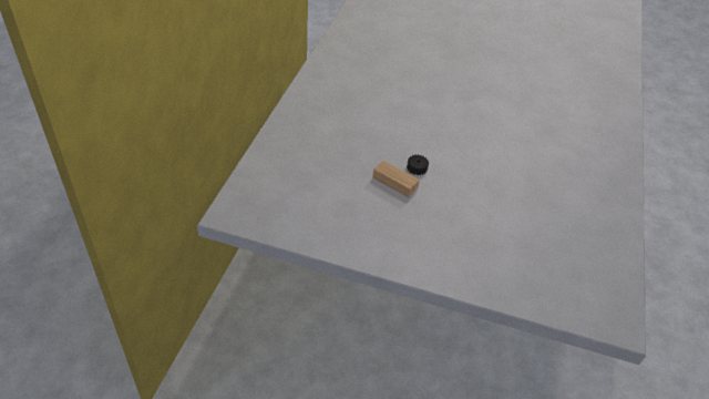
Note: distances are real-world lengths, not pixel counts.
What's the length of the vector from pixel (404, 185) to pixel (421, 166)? 67 millimetres
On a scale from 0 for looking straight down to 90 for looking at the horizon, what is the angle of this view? 44°
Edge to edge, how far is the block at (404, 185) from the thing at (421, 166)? 25 millimetres
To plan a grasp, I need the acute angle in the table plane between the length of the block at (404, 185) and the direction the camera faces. 58°
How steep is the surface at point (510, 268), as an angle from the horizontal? 0°
